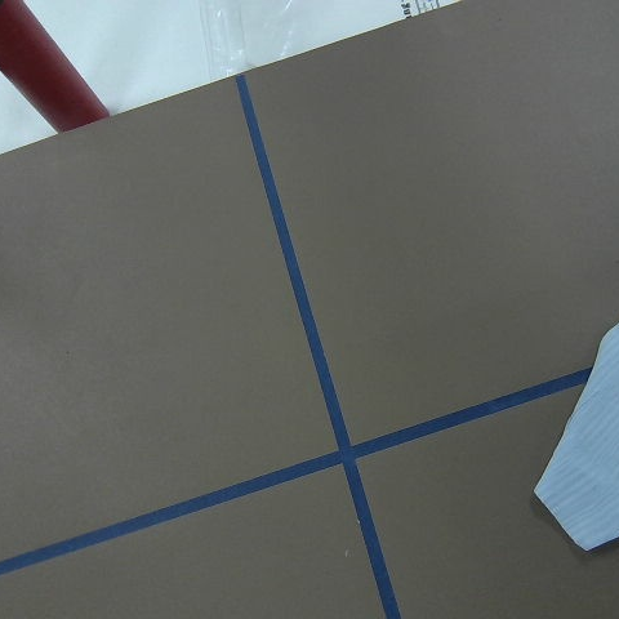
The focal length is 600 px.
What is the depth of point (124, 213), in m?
0.57
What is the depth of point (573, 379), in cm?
46.6
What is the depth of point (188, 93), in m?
0.61
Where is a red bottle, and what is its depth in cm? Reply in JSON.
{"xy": [30, 66], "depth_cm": 62.5}
